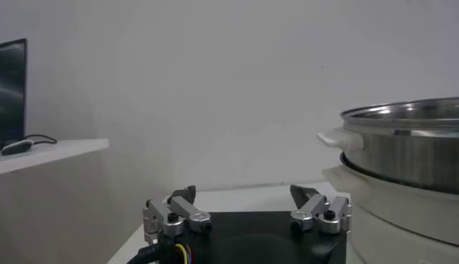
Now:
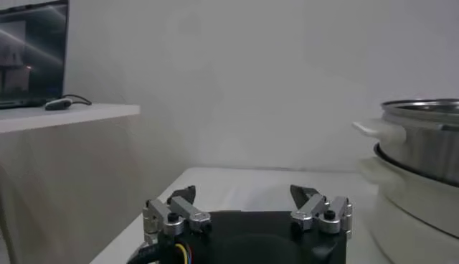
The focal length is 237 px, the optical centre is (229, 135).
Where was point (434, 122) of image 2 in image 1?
[386, 128]
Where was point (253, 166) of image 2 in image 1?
[232, 186]
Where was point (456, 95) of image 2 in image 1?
[407, 97]
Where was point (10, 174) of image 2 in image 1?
out of view
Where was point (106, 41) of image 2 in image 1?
[70, 76]
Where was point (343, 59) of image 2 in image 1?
[304, 74]
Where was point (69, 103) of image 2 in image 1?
[29, 145]
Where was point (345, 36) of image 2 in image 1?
[303, 52]
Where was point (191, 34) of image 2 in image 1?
[156, 62]
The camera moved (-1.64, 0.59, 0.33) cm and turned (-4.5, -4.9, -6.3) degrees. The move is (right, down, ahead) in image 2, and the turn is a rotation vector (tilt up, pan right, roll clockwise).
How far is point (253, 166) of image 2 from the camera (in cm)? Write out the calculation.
In image 1: (232, 186)
Lens distortion: small
Corrected for the turn = (232, 186) rotated by (4.5, 4.9, 6.3) degrees = (248, 168)
Parallax in x = 248 - 253 = -5 px, too small to triangulate
Depth by eye ≈ 73.2 cm
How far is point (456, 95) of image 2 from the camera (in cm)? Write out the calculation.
In image 1: (407, 97)
Lens distortion: small
Corrected for the turn = (407, 97) rotated by (4.5, 4.9, 6.3) degrees = (448, 97)
Parallax in x = 448 - 456 = -8 px, too small to triangulate
Depth by eye ≈ 58.9 cm
